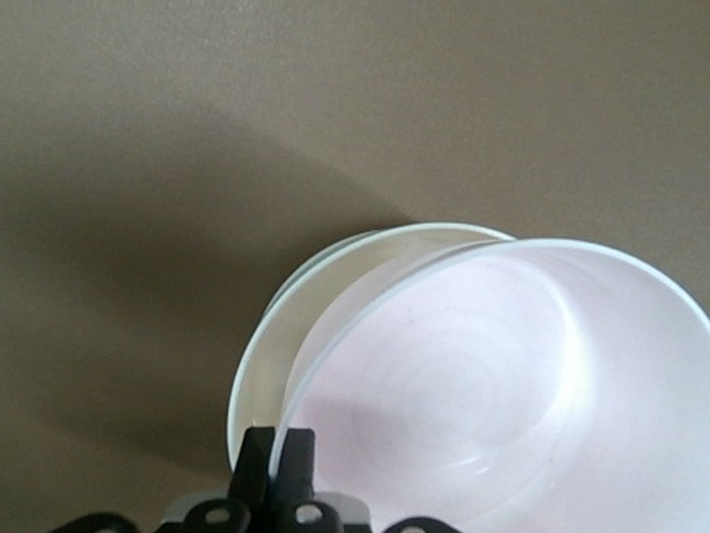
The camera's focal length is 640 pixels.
How much distance separates the camera from the white bowl at x=293, y=315 (mm)? roughly 208 millimeters
If I'm looking through this camera, how far away is the surface at x=667, y=75 (mm)? roughly 241 millimeters
How much distance separates the camera from the pink bowl at x=512, y=399 (mm)? roughly 196 millimeters
Estimate the distance from the camera to the surface at x=158, y=116. In mm, please. roughly 201 millimeters
Are the camera and the surface at x=7, y=129 separated by more than 500 millimeters? no
Are the camera and the surface at x=606, y=406 separated by more than 500 millimeters? no
